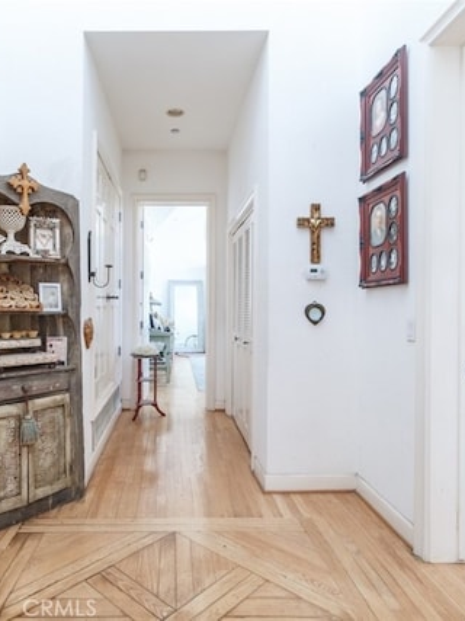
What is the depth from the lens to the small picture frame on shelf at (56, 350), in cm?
268.6
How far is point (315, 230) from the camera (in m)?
2.863
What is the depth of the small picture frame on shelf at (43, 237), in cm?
263.5
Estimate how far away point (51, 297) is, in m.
2.678
